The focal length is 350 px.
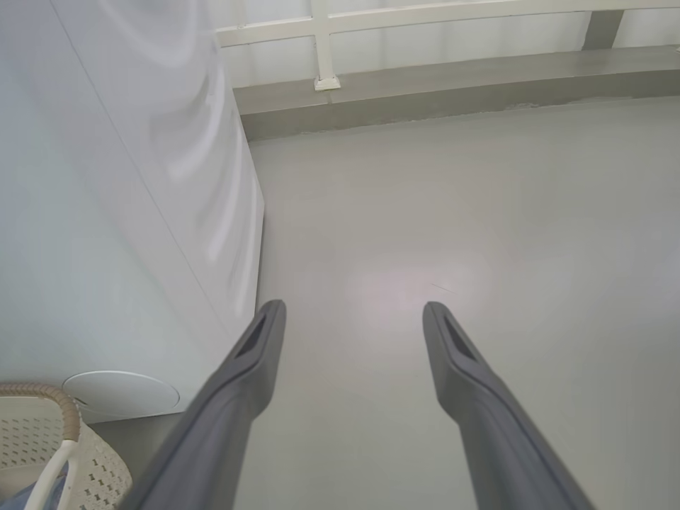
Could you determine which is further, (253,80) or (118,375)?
(253,80)

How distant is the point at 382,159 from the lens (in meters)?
0.85

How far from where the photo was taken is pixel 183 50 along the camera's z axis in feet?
1.25

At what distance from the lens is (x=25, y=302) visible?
25.0 cm

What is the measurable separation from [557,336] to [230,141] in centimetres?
53.8

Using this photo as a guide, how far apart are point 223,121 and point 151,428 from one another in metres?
0.41

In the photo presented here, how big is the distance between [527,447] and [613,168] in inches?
34.95

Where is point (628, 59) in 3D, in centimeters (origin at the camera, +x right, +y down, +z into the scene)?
(85.4, -58.0, 103.1)

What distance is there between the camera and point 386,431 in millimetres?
381

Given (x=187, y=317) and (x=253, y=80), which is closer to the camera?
(x=187, y=317)

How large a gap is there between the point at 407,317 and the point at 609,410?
259 mm

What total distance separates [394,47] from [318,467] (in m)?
1.19

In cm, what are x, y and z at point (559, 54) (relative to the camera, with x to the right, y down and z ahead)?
(69.4, -63.7, 112.3)

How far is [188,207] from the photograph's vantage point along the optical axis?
1.073 feet

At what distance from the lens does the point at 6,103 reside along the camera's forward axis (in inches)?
6.56

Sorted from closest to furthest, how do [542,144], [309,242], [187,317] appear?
[187,317] → [309,242] → [542,144]

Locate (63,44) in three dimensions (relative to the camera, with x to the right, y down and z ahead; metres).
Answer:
(-0.146, -0.111, 0.186)

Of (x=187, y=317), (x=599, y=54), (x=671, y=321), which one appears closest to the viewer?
(x=187, y=317)

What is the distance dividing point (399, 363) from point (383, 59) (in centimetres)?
104.3

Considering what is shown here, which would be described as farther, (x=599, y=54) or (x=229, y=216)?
(x=599, y=54)

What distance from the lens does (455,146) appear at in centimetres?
86.0

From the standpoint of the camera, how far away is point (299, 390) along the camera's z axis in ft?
1.41

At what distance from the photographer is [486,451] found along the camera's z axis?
2.55 inches
